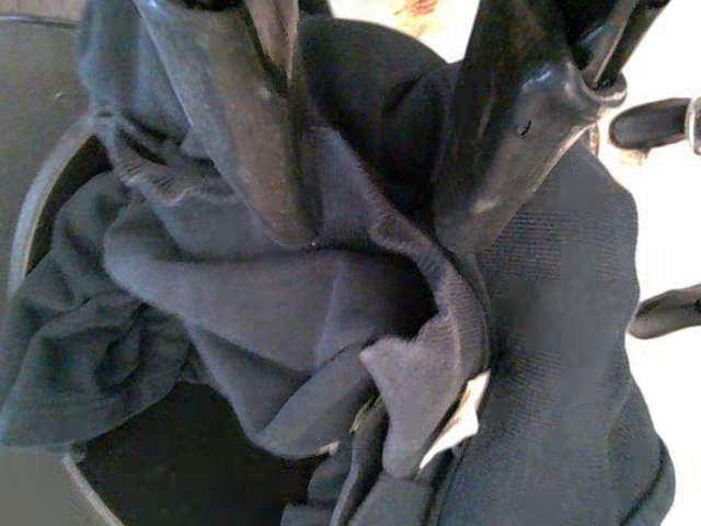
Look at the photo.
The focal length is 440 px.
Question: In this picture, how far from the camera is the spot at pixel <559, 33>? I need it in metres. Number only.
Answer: 0.052

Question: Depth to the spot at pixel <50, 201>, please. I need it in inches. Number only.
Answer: 6.7

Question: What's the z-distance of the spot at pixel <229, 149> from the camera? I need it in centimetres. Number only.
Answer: 6.4

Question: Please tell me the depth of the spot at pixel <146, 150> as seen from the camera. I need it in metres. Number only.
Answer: 0.128

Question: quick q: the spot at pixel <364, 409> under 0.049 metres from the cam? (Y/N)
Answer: N

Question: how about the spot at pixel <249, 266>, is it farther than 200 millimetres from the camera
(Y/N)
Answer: N

